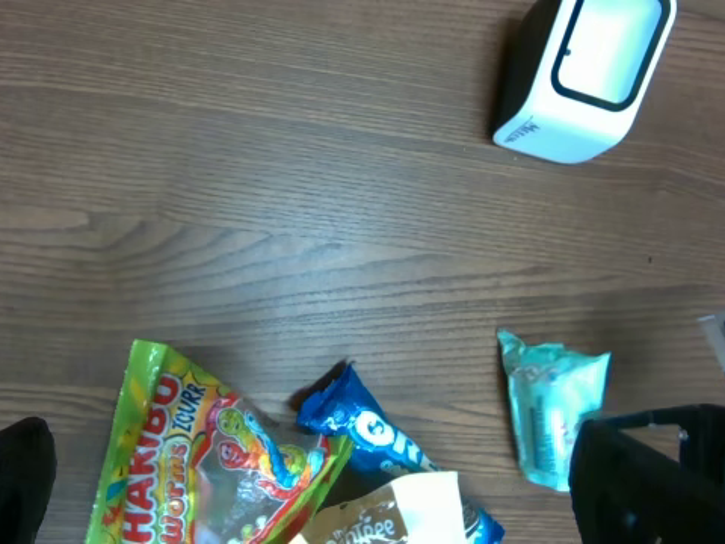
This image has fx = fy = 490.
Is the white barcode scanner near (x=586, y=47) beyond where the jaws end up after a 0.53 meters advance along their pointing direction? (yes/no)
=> No
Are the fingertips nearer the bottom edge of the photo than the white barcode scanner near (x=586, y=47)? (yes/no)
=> Yes.
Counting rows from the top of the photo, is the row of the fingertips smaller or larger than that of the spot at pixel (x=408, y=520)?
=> The row number is smaller for the fingertips.
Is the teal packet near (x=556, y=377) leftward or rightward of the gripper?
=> It's right for the teal packet near (x=556, y=377).
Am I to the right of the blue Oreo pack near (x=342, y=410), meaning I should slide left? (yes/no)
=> No
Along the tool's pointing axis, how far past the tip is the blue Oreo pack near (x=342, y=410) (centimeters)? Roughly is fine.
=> Approx. 20 centimeters.
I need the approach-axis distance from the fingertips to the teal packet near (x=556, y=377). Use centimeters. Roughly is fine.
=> Around 23 centimeters forward.
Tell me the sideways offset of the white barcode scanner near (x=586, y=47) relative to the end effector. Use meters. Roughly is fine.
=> Something like 0.20 meters right.
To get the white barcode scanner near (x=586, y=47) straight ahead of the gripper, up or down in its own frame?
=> You'd move up.
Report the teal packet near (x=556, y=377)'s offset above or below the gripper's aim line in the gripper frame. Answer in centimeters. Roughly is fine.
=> You'd move 16 centimeters down.
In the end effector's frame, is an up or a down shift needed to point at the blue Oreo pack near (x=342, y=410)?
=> Move down.
